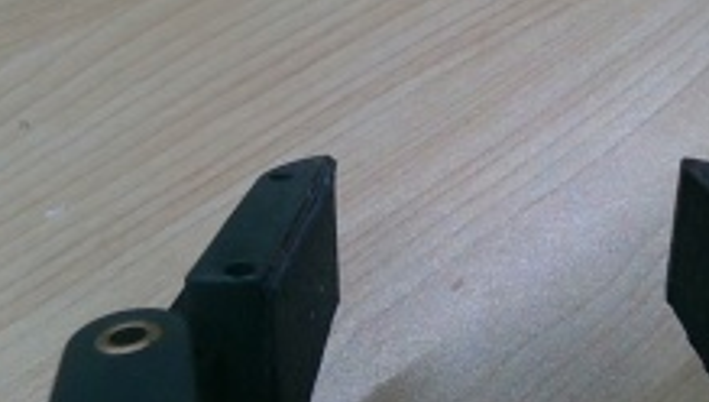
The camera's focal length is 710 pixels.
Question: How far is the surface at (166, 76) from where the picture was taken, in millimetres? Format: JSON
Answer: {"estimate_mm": 176}

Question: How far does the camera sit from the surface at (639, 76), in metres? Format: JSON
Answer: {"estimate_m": 0.152}

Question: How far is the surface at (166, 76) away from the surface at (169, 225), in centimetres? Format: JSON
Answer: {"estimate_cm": 4.5}

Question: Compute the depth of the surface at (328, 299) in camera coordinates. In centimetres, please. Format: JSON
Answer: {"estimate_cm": 9.9}

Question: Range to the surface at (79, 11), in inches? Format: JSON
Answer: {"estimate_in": 7.8}

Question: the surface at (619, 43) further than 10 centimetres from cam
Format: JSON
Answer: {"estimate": true}

